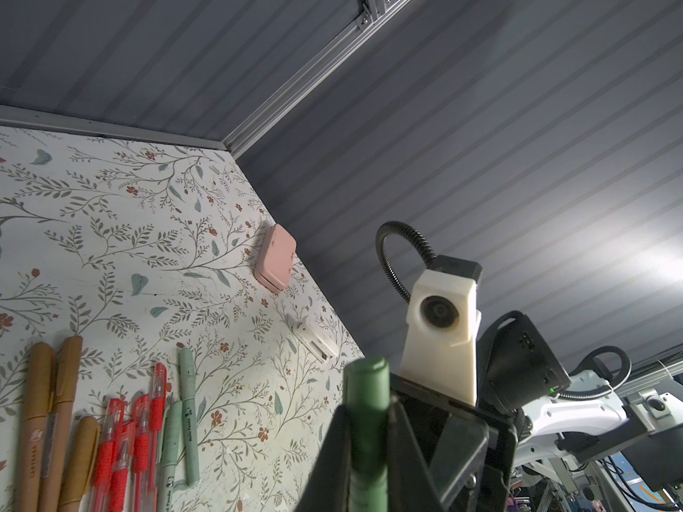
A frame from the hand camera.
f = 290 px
depth at point [152, 453]:
29.5 cm
distance camera to point [323, 401]:
54.2 cm
point [55, 298] range from camera:
30.3 cm
estimated 3D distance, point [323, 401] to point [329, 251]:
35.9 cm
estimated depth of point [77, 188]:
37.5 cm
range to point [164, 491]:
28.3 cm
point [128, 243] depth (from camera):
39.2 cm
